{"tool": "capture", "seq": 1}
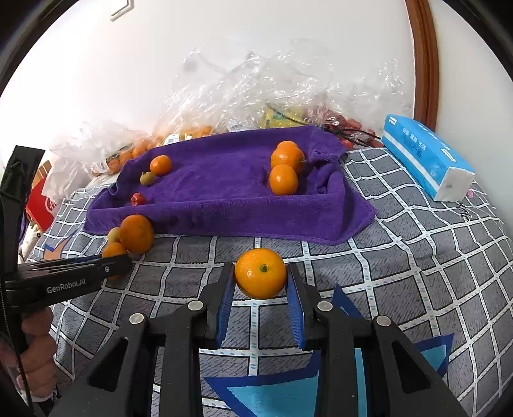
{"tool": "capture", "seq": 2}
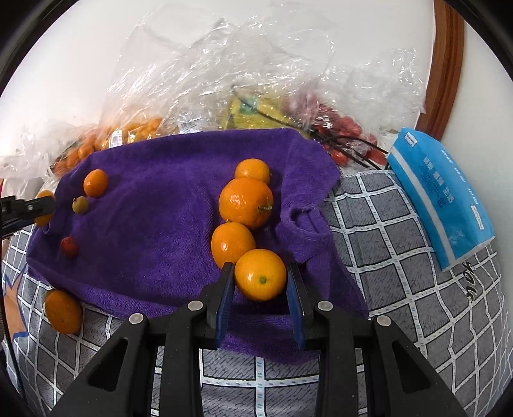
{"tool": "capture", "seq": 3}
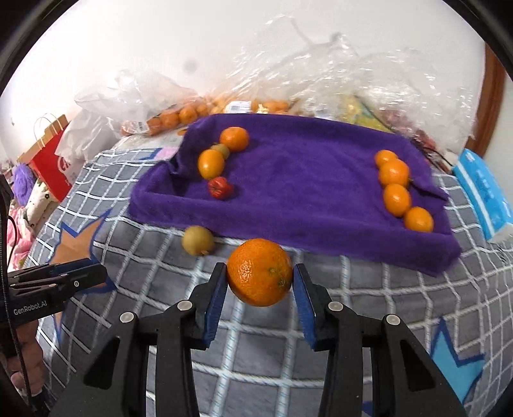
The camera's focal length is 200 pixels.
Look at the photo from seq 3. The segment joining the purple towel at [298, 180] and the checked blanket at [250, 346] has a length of 180 mm.
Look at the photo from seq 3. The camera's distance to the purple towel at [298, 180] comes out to 226 mm.
